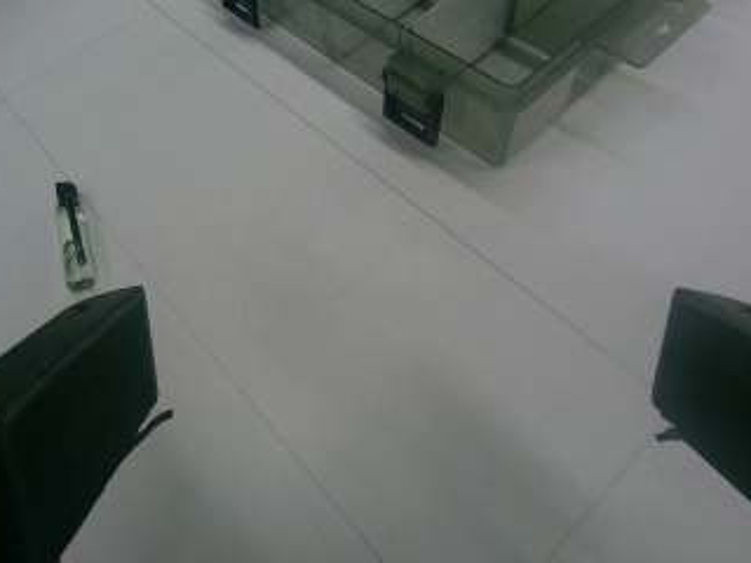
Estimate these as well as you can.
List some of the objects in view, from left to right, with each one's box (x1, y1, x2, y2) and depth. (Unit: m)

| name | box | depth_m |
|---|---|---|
| small glass vial | [56, 183, 96, 291] | 0.202 |
| translucent grey plastic box | [221, 0, 709, 164] | 0.219 |

